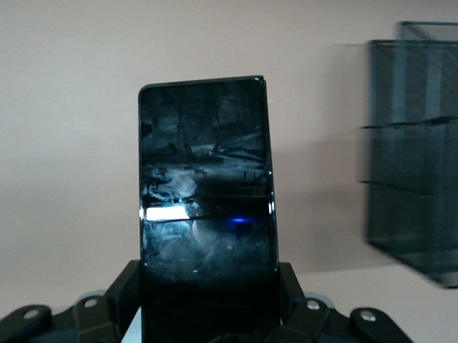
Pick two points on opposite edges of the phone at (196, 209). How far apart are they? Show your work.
True size ≈ 7.0 cm
Opposite edges: (139, 211), (274, 207)
Size in the image = √((274 - 139)² + (211 - 207)²) = 135 px
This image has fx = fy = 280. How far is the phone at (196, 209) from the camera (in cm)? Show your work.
Depth = focal length × true size / size in the image = 280 × 7.0 / 135 = 14.5 cm
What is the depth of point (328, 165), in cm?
44.6
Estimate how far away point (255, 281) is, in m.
0.137
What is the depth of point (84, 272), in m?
0.407
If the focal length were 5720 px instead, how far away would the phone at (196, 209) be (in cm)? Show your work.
Depth = focal length × true size / size in the image = 5720 × 7.0 / 135 = 296.6 cm
